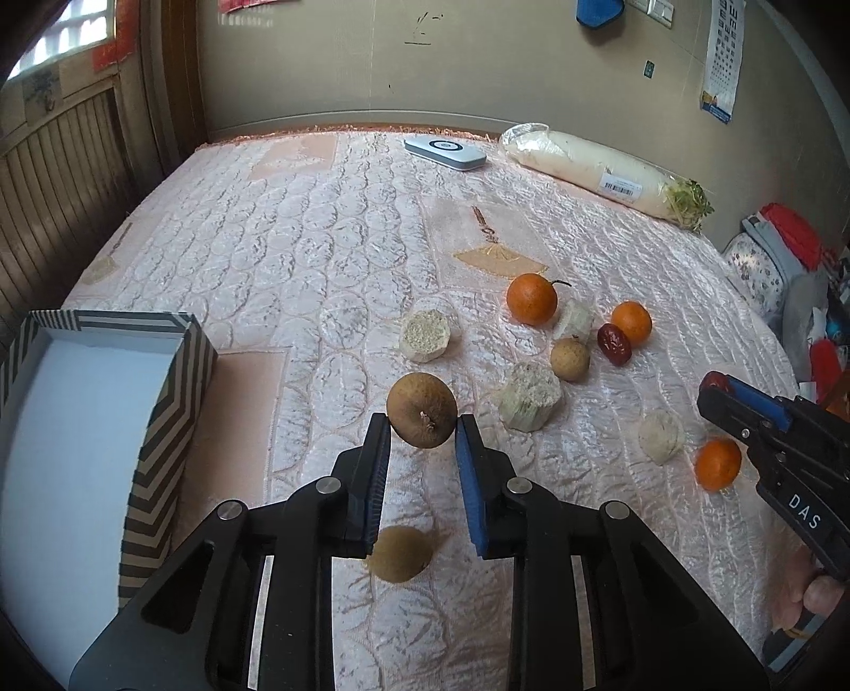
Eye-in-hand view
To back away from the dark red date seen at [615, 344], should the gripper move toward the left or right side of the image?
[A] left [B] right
A
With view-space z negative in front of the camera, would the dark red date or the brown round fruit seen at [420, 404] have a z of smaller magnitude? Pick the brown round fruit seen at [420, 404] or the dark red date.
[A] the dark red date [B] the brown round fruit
B
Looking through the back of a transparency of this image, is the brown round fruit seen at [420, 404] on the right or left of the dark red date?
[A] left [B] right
B
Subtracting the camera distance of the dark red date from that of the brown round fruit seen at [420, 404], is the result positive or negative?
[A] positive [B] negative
B
